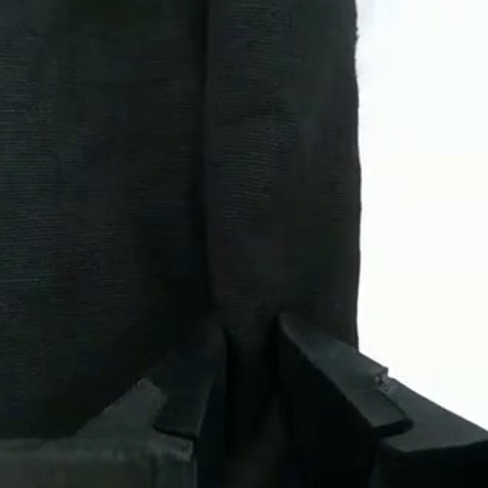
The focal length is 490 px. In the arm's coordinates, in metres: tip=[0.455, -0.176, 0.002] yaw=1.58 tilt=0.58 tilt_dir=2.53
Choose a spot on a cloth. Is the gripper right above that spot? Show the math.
Cloth: pixel (247, 361)
Spot straight below the gripper: (247, 344)
Gap right in the image ≈ -0.005 m
Gap up in the image ≈ -0.003 m
Image right, in the arm's axes = (cos(yaw), sin(yaw)) = (cos(1.58), sin(1.58)) = (-0.009, 1.000)
Image up, in the arm's axes = (-sin(yaw), cos(yaw)) = (-1.000, -0.009)
Move = gap right × image right + gap up × image up = -0.005 × (-0.009, 1.000) + (-0.003) × (-1.000, -0.009) = (0.003, -0.005) m
Target = tip + move = (0.455, -0.176) + (0.003, -0.005) = (0.458, -0.181) m
Distance to move = √(0.003² + (-0.005)²) = 0.006 m
Lined up (within 0.02 m)? 0.006 < 0.02, so yes
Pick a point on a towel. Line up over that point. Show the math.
Towel: pixel (244, 323)
Spot straight below the gripper: (247, 344)
Gap right in the image ≈ -0.005 m
Gap up in the image ≈ 0.005 m
Image right, in the arm's axes = (cos(yaw), sin(yaw)) = (cos(1.58), sin(1.58)) = (-0.009, 1.000)
Image up, in the arm's axes = (-sin(yaw), cos(yaw)) = (-1.000, -0.009)
Move = gap right × image right + gap up × image up = -0.005 × (-0.009, 1.000) + 0.005 × (-1.000, -0.009) = (-0.005, -0.005) m
Target = tip + move = (0.455, -0.176) + (-0.005, -0.005) = (0.450, -0.181) m
Distance to move = √((-0.005)² + (-0.005)²) = 0.007 m
Lined up to begin with (within 0.02 m)? 0.007 < 0.02, so yes
